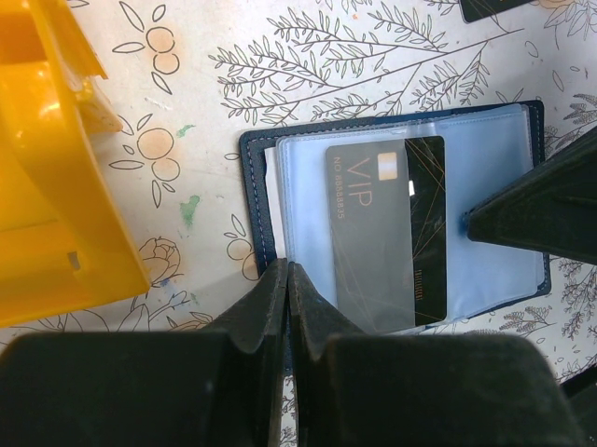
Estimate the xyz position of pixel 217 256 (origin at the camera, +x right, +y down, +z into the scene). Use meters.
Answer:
(-0.029, 0.012, 0.145)

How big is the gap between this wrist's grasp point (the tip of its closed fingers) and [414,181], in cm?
6.6

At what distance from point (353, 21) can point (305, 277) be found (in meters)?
0.108

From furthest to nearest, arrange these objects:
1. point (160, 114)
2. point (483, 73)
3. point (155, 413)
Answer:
point (483, 73) → point (160, 114) → point (155, 413)

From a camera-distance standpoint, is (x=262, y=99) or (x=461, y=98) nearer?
(x=262, y=99)

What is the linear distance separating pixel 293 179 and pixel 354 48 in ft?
0.206

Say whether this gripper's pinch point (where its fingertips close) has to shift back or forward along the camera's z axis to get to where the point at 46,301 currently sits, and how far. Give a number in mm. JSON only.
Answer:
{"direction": "back", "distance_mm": 48}

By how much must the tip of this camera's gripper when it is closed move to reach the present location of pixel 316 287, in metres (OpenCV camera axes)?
(0.012, 0.007, 0.003)

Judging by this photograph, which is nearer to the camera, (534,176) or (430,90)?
(534,176)

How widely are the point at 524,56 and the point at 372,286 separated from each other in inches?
5.56

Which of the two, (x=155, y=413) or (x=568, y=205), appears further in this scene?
(x=568, y=205)

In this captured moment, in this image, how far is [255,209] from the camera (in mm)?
145

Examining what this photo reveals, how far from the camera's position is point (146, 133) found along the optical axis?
0.132 m

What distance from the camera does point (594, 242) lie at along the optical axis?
141mm

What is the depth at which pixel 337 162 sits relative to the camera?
146 millimetres

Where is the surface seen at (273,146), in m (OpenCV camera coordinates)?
(-0.007, -0.031, 0.143)

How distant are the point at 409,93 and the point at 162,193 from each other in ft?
0.377

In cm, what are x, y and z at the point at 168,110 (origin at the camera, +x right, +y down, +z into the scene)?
(-4.5, -4.3, 13.3)

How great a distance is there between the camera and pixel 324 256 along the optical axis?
151mm

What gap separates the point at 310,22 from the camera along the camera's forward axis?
14.5 cm

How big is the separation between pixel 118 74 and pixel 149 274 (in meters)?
0.073

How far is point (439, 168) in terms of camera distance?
0.158 metres

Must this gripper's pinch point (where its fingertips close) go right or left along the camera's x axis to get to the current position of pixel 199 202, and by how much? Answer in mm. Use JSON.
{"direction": "left", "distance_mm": 34}

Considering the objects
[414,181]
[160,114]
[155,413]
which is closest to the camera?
[155,413]

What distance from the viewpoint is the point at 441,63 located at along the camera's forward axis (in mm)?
167

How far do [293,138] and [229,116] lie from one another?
26mm

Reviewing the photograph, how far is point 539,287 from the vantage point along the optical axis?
0.196 metres
